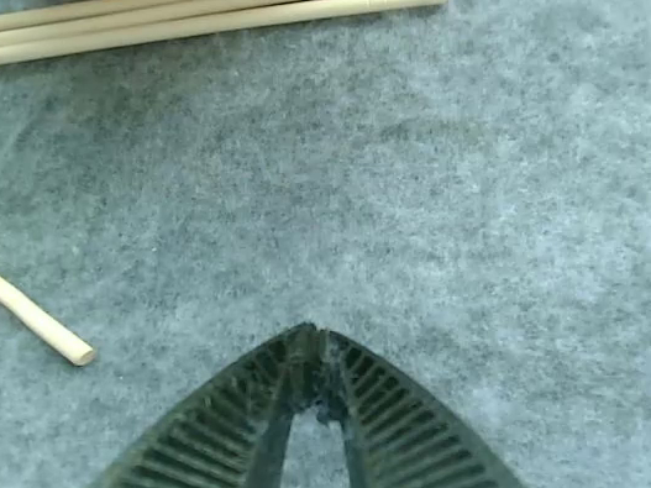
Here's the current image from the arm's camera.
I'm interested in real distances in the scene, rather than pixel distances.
Tell me how far it is between the point at [290, 219] and the point at [373, 52]. No need to be exact.

~0.06 metres.

How far is the point at [403, 78] away from the point at [189, 176]? No need to be exact.

~0.07 metres.

I'd like the distance from the camera to the point at [290, 219]. No need to be exact.

~0.16 metres.

Between the point at [573, 314] and the point at [189, 176], which is further from where the shot was taken?

The point at [189, 176].

Which object lies further away from the lens, the point at [403, 78] or the point at [539, 332]?

The point at [403, 78].

distance from camera to the point at [373, 52]? No need to be exact.

~0.18 metres.

